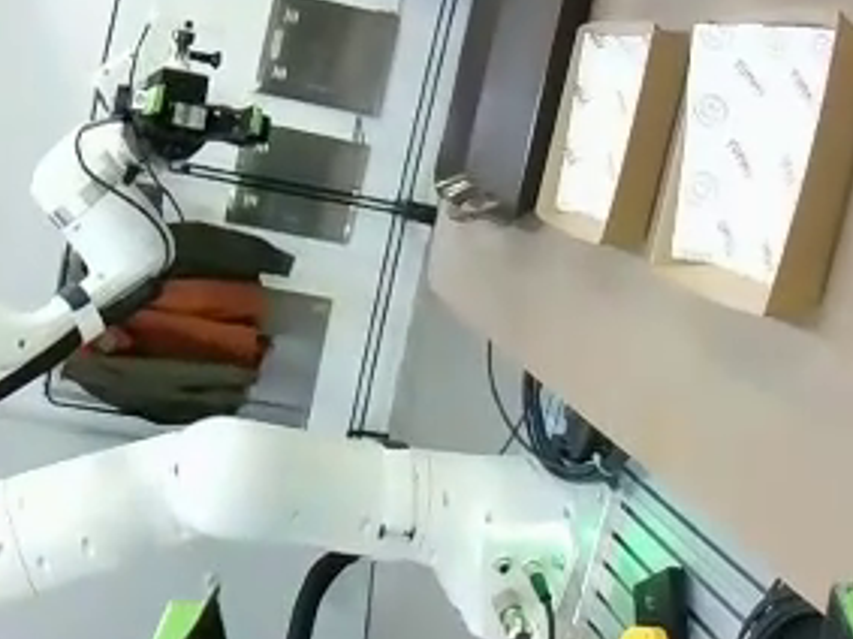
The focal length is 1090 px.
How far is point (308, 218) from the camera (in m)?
4.384
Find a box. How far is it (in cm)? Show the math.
Position in the image: (776, 107)
Endpoints: (732, 305), (791, 22)
Apparent size = sqrt((791 - 732)**2 + (305 - 22)**2) = 289 px
Real size ~ 14.5 cm
Depth = focal length * real size / apparent size = 1090 * 14.5 / 289 = 54.7 cm
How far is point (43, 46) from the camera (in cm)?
394.9
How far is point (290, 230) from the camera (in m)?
4.375
